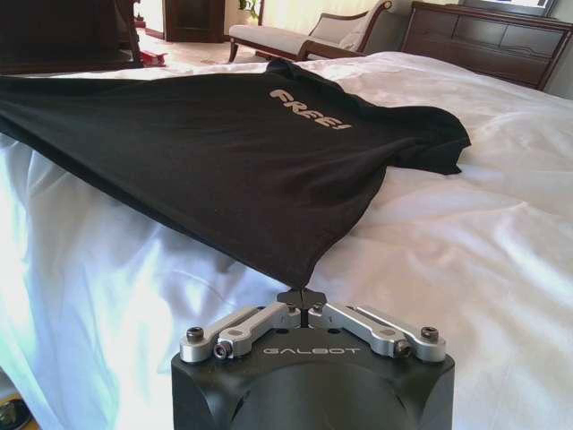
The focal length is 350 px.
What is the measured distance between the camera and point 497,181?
0.53 m

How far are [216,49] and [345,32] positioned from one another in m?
1.81

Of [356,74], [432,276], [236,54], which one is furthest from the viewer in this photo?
[236,54]

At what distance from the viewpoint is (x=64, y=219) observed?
1.137ft

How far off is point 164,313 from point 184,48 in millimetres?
4721

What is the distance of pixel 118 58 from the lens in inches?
126.84

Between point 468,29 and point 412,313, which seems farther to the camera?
point 468,29

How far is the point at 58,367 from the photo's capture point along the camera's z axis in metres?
0.36

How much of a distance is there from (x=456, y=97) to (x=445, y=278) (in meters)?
0.83

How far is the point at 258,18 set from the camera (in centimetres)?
455.8

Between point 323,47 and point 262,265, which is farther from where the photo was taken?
point 323,47

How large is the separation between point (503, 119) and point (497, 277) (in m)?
0.61

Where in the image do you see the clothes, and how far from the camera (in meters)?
[234, 152], 0.442 meters

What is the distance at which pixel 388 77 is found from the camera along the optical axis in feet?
3.45

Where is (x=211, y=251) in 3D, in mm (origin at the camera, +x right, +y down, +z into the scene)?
(-63, 31, 316)

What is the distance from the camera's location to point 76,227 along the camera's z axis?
34.0 cm

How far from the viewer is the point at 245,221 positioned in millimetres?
327

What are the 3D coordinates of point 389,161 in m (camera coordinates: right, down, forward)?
(0.159, -0.082, 0.517)
